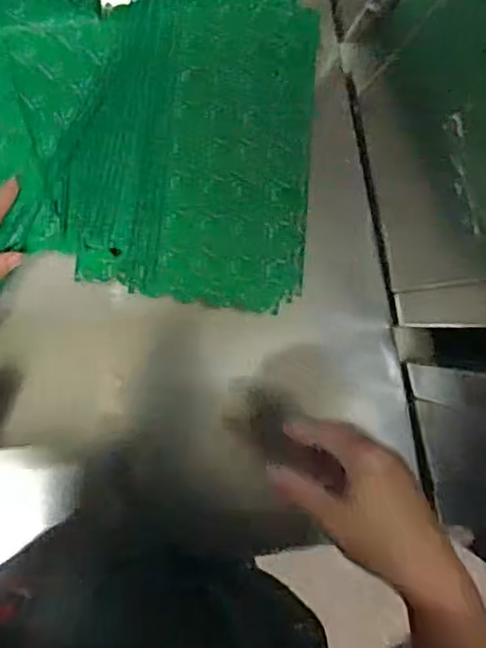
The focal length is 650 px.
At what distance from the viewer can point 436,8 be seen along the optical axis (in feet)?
1.436

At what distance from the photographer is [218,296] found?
56.4cm

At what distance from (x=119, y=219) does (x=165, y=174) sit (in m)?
0.058

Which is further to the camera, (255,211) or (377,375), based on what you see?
(377,375)

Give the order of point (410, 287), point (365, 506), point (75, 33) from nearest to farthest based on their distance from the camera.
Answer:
point (365, 506) < point (75, 33) < point (410, 287)

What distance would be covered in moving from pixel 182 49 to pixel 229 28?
0.048 meters

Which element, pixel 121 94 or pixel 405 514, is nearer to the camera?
pixel 405 514

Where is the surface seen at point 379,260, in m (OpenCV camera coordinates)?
(0.128, -0.066, 0.633)

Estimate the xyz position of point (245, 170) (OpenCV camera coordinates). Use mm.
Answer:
(1, -141, 568)

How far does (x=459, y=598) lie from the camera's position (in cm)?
41.8

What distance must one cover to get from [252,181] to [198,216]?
0.189ft

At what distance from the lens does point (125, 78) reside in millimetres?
557

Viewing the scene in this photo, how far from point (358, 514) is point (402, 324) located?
0.245 meters

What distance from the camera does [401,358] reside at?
2.076ft

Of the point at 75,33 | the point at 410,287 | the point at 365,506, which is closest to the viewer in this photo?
the point at 365,506

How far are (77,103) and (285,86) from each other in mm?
190

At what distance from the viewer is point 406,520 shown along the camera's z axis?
0.426m

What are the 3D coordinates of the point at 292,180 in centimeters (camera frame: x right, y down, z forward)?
(4.2, -13.1, 56.9)

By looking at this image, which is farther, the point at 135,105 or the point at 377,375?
the point at 377,375

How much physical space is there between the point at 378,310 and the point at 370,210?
0.313ft

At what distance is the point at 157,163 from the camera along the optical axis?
55.5 cm

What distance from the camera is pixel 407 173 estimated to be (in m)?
0.595

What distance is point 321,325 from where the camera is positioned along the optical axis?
2.218 feet
